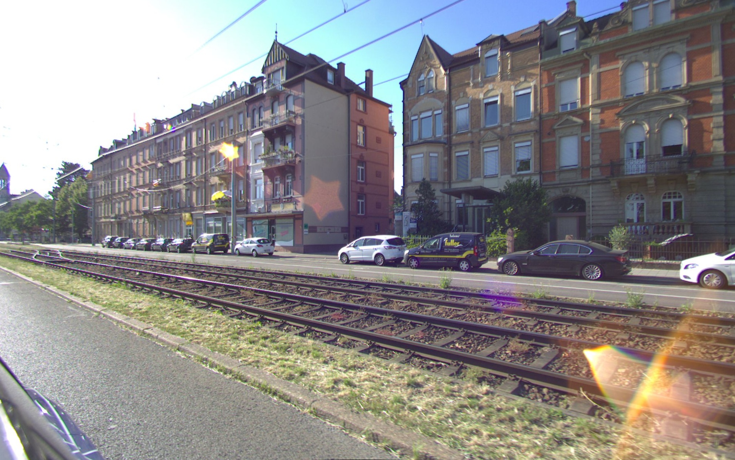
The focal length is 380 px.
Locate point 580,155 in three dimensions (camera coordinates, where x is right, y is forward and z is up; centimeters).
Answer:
(1391, 2435, 454)

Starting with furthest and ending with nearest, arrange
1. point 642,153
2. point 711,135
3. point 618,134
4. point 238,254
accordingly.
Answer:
point 238,254
point 642,153
point 618,134
point 711,135

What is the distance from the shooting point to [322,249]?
34.7 m

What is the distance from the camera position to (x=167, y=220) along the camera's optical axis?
52.2 meters

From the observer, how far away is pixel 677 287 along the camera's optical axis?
12739mm

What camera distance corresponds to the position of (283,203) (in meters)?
35.0

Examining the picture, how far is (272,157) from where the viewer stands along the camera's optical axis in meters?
34.3

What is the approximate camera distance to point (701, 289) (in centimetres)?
1223

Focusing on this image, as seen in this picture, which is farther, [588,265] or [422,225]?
[422,225]

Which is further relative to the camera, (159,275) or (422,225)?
(422,225)

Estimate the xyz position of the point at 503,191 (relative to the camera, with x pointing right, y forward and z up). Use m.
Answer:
(9.29, 24.96, 2.35)

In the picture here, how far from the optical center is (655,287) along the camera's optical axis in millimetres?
12767

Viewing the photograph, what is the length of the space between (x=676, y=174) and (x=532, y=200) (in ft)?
22.9

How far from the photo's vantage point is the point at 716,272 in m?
12.2

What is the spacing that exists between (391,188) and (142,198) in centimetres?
3850

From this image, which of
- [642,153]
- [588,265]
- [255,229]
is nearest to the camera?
[588,265]

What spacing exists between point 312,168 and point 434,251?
18.0 meters

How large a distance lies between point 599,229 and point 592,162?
160 inches

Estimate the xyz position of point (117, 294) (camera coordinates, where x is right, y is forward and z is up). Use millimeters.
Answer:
(-6056, 9456, -1584)

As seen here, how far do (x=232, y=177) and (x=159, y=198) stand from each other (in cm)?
2641

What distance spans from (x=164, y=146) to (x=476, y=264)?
50414 millimetres

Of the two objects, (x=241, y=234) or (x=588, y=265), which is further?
(x=241, y=234)

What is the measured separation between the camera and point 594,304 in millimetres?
8331
